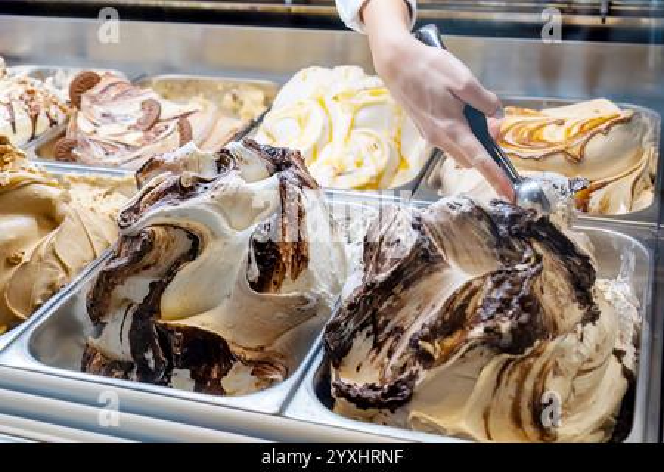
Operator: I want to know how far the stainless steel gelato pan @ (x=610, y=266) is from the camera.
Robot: roughly 72.0 centimetres
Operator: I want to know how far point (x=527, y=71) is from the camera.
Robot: roughly 85.3 centimetres
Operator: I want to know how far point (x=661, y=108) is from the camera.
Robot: roughly 82.1 centimetres
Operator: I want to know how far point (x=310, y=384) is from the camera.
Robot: roughly 61.6 centimetres
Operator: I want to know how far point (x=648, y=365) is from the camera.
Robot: roughly 61.3 centimetres
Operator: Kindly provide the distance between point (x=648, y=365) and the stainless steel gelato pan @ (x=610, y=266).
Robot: roughly 11.5 centimetres
